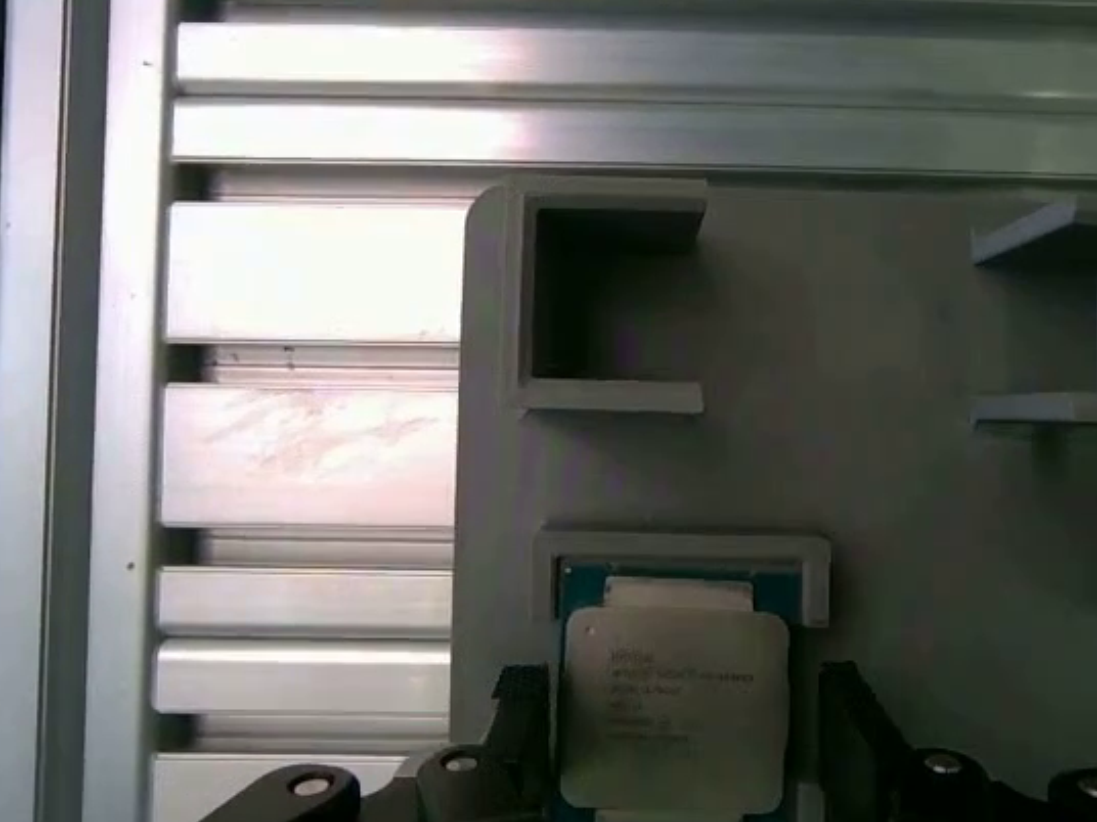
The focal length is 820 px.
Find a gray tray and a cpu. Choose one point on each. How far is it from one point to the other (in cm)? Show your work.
Gray tray: pixel (905, 491), depth ≈ 17.0 cm
Cpu: pixel (670, 704), depth ≈ 15.3 cm
Difference across the image ≈ 6.3 cm
Depth difference = 17.0 − 15.3 = 1.7 cm
Total distance = √(difference across the image² + depth difference²) = √(6.3² + 1.7²) = 6.5 cm
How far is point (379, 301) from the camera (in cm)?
17.7
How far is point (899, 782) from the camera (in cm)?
11.2
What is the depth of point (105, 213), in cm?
17.7
